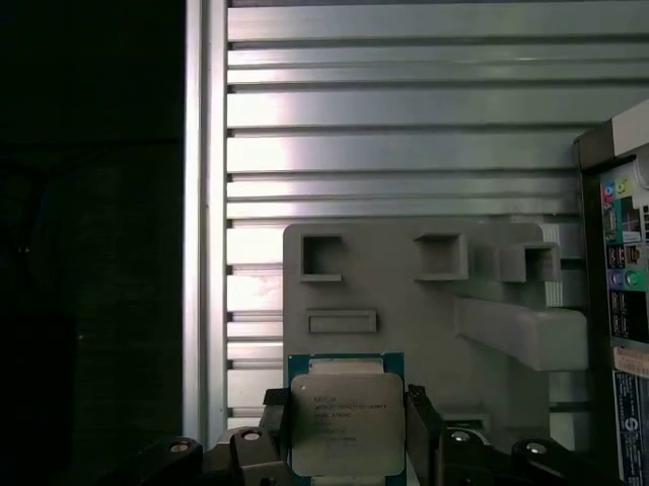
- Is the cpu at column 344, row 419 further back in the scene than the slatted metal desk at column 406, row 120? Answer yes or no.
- no
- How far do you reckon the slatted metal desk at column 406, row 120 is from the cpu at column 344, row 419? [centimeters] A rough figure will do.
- 27 centimeters
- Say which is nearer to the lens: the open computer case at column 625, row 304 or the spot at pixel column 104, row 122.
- the open computer case at column 625, row 304
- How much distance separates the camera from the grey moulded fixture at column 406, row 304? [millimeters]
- 333 millimeters
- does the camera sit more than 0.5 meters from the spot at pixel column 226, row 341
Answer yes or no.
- no
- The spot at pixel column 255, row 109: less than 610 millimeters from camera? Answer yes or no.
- yes
